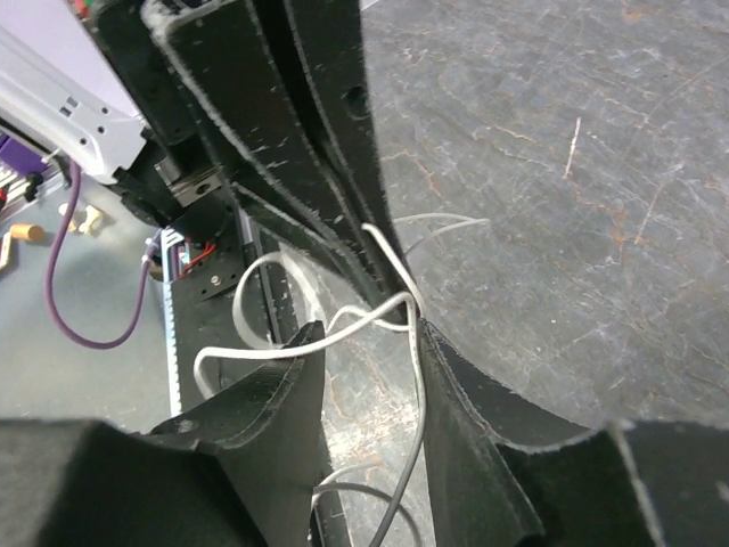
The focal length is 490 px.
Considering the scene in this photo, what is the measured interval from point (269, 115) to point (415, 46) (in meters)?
0.543

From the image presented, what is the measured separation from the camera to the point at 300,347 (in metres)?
0.121

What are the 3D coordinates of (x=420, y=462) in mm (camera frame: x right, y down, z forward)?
(45, 151, 392)

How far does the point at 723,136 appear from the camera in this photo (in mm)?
403

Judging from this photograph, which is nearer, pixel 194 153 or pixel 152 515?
pixel 152 515

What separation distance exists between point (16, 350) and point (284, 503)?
73.7cm

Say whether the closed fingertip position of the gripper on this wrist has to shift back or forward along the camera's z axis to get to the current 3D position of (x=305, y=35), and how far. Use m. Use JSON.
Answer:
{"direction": "back", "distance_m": 0.031}

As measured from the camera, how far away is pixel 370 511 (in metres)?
0.391

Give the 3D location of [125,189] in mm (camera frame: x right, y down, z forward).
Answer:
(-229, -81, 475)

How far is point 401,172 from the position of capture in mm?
527

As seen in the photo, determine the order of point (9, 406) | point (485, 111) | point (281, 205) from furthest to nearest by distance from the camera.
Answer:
point (9, 406) → point (485, 111) → point (281, 205)

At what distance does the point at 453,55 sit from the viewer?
22.44 inches

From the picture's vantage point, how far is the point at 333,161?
0.144 meters

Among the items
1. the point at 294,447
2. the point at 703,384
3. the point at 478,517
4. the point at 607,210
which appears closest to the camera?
the point at 478,517

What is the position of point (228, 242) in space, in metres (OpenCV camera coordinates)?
(-0.157, -0.036, 0.573)

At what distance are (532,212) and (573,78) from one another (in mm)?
159

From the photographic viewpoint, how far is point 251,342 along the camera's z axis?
504 mm

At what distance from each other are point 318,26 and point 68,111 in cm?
39.4

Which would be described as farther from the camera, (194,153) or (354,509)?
(354,509)

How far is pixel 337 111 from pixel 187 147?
0.065 metres

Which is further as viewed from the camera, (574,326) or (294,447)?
(574,326)

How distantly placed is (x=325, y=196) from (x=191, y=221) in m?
0.442

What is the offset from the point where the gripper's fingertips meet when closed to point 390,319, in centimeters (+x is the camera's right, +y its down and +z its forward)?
(0.8, -0.1, 2.7)

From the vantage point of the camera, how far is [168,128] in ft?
0.460

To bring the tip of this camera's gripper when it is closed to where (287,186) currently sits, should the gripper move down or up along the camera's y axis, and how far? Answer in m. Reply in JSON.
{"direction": "up", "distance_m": 0.042}

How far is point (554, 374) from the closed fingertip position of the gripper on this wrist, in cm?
27.9

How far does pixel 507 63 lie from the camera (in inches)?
20.95
